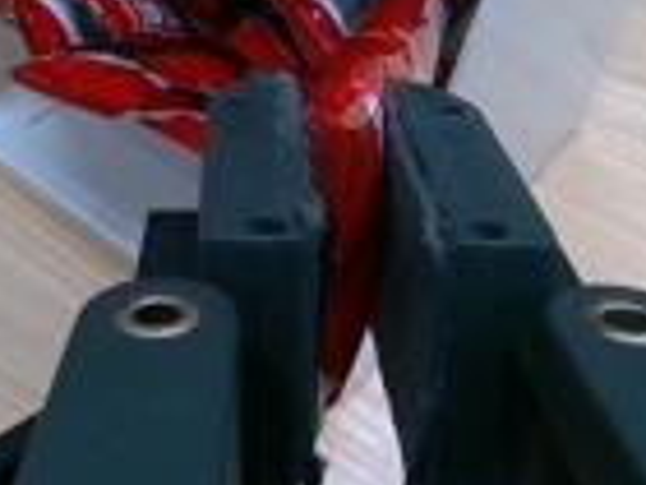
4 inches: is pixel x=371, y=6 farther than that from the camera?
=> yes
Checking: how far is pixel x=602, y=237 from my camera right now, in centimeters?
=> 27.9 centimeters
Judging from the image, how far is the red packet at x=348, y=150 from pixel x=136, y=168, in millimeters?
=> 186 millimeters
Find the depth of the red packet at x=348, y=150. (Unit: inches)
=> 3.8 inches
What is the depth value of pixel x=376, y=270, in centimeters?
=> 9.7 centimeters
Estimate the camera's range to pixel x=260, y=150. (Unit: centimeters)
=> 9.1 centimeters
